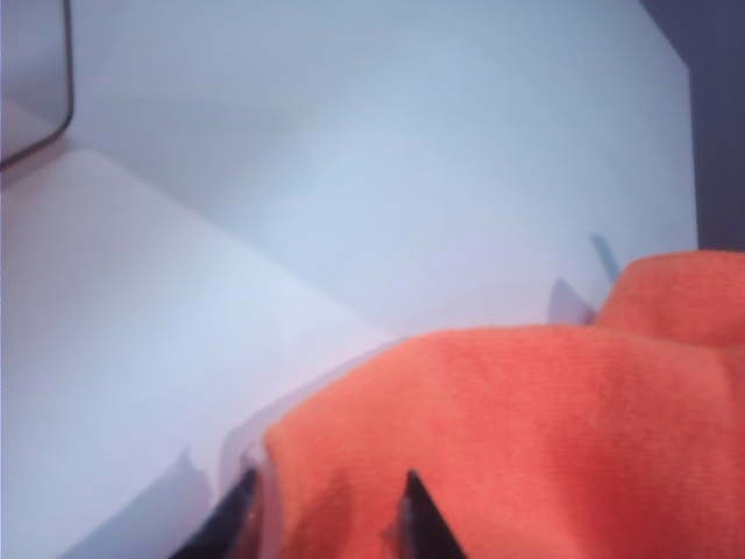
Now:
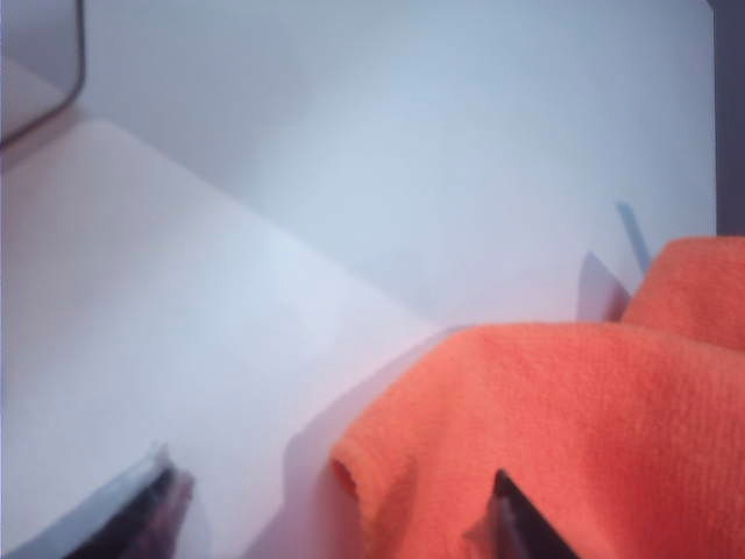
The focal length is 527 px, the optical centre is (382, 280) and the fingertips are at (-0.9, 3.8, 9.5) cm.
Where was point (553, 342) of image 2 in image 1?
[509, 344]
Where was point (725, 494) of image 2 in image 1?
[677, 478]
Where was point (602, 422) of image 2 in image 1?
[558, 420]
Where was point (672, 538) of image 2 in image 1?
[628, 531]
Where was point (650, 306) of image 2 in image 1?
[613, 319]
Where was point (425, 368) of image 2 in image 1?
[374, 369]
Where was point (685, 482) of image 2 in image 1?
[638, 471]
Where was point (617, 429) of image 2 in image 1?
[573, 426]
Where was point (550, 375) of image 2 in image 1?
[506, 376]
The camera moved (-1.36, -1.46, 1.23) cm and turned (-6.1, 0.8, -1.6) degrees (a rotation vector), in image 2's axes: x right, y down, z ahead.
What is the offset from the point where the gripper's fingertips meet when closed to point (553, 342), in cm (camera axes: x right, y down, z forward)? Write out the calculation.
Match in image 1: (509, 344)
Lens distortion: small
With the camera's turn undone = (509, 344) rotated by (6.1, -0.8, 1.6) degrees = (499, 291)
Disparity in x = 499 - 553 = -54 px
Pixels from centre = 499 - 382 = 117 px
Depth = (focal length * move right - pixels from centre * move ahead) / disparity = (527 * (-1.36) - 117 * 1.23) / (-54) = (-716.72 - 143.91) / (-54) = -860.63 / (-54) = 15.9 cm
Right of the camera = (x - centre x) * depth / focal length = (553 - 382) * 15.9 / 527 = 5.2 cm
Down from the camera = (y - centre y) * depth / focal length = (342 - 280) * 15.9 / 527 = 1.9 cm
From the fingertips = (right, down, depth) - fingertips = (5.2, 1.9, 15.9) - (-0.9, 3.8, 9.5) = (6.1, -1.9, 6.4) cm
Would the fingertips close on that exact spot? no
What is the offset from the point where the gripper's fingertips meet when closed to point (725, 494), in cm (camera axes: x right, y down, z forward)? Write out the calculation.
Match in image 1: (677, 478)
Lens distortion: small
With the camera's turn undone = (677, 478) rotated by (6.1, -0.8, 1.6) degrees = (653, 423)
Disparity in x = 653 - 725 = -72 px
Pixels from centre = 653 - 382 = 271 px
Depth = (focal length * move right - pixels from centre * move ahead) / disparity = (527 * (-1.36) - 271 * 1.23) / (-72) = (-716.72 - 333.33) / (-72) = -1050.05 / (-72) = 14.6 cm
Right of the camera = (x - centre x) * depth / focal length = (725 - 382) * 14.6 / 527 = 9.5 cm
Down from the camera = (y - centre y) * depth / focal length = (494 - 280) * 14.6 / 527 = 5.9 cm
From the fingertips = (right, down, depth) - fingertips = (9.5, 5.9, 14.6) - (-0.9, 3.8, 9.5) = (10.4, 2.1, 5.1) cm
Would the fingertips close on that exact spot? no
